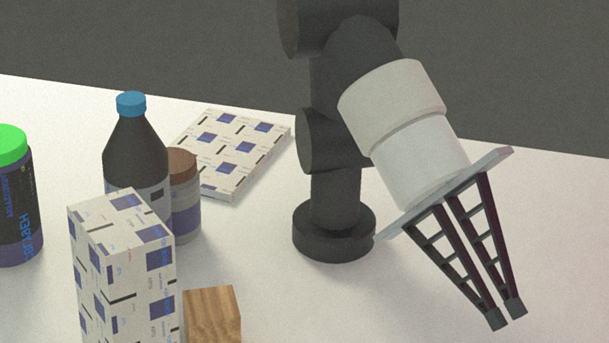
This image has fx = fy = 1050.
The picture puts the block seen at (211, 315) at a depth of 101.9cm.
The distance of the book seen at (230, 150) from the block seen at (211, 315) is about 37.1cm.
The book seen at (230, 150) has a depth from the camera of 135.0cm.
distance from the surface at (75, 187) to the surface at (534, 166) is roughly 58.4cm
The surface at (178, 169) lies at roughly 114.8cm from the camera.
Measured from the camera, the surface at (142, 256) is 92.3cm away.
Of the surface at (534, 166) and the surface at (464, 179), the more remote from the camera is the surface at (534, 166).
